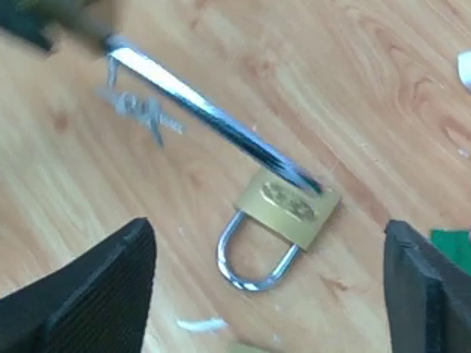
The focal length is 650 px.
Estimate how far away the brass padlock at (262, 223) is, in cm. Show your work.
Real size: about 5.9 cm
Edge pixels: (237, 206), (301, 250)
Apparent size = sqrt((301 - 237)^2 + (250 - 206)^2) = 78 px
Depth = focal length * real size / apparent size = 650 * 5.9 / 78 = 49.2 cm
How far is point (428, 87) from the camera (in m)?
0.538
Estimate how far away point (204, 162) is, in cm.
51.8
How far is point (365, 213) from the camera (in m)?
0.497
